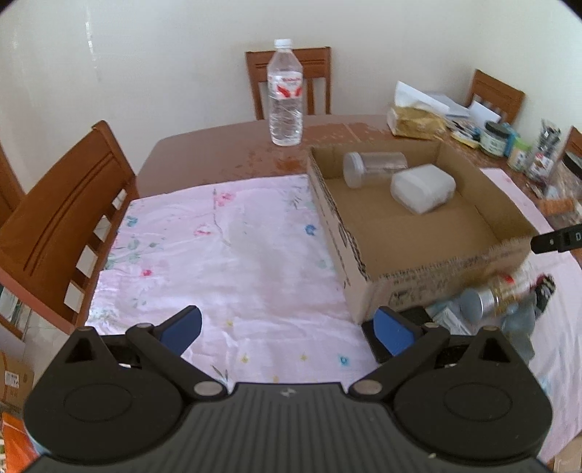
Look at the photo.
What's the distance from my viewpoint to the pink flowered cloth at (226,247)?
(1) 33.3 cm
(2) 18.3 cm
1

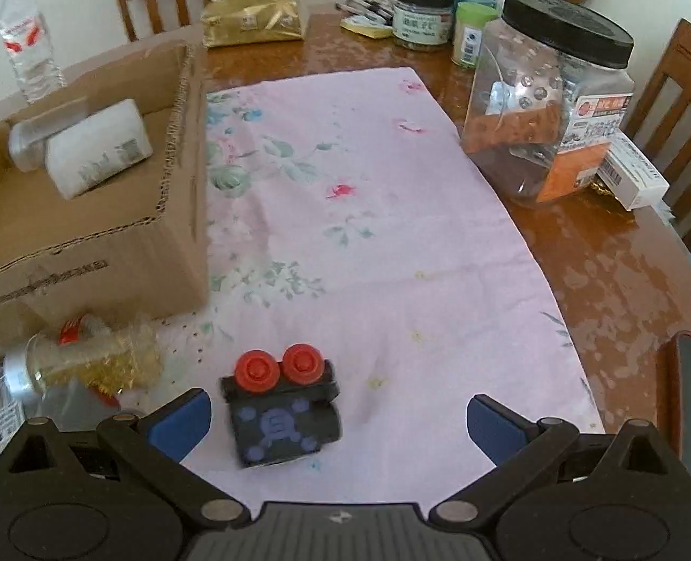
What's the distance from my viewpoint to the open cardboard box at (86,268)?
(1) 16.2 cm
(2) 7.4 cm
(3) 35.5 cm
1

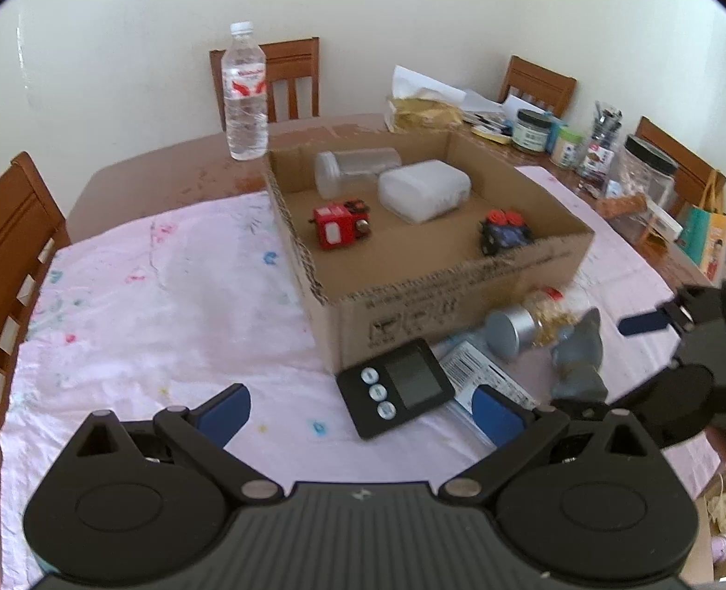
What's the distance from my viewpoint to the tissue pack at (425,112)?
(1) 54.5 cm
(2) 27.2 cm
1

